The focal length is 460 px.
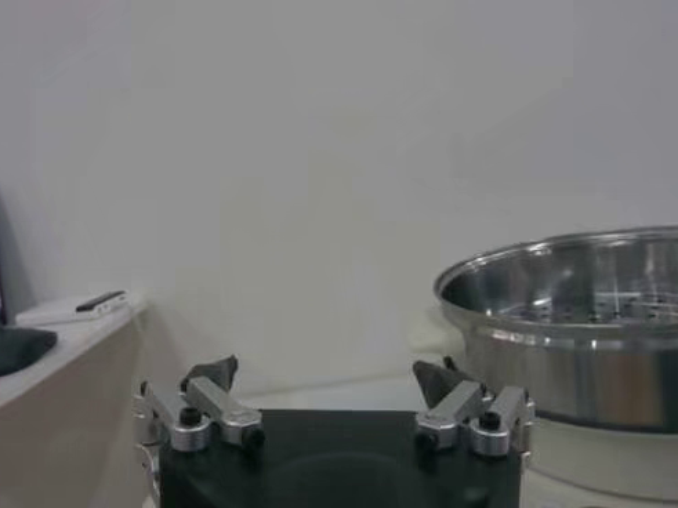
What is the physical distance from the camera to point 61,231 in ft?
2.521

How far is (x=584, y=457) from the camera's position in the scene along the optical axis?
0.321m

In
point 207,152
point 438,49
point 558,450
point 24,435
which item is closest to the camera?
point 558,450

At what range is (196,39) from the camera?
0.698 m

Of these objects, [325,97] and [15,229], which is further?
[15,229]

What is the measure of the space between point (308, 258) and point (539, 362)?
468 millimetres

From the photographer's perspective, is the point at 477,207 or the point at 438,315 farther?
the point at 477,207

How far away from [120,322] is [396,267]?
0.441 meters

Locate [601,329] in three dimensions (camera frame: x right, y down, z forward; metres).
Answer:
(0.161, 0.046, 0.289)

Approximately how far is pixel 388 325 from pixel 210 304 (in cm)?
30.3

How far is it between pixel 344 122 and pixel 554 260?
1.169 feet

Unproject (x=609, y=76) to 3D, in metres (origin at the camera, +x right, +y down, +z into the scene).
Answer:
(0.370, -0.243, 0.643)

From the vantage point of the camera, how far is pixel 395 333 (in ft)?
2.456

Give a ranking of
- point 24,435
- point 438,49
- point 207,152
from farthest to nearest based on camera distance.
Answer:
point 24,435, point 207,152, point 438,49

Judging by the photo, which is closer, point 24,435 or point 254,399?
point 254,399

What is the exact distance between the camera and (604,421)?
0.987 feet

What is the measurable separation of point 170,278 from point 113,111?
29.3 centimetres

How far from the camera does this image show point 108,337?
78.7 centimetres

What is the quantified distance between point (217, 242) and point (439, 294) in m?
0.420

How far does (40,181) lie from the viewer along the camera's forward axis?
757mm

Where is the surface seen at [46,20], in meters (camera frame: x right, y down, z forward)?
(-0.483, -0.386, 0.713)

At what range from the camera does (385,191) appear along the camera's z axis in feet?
2.325

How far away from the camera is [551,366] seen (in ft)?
1.015
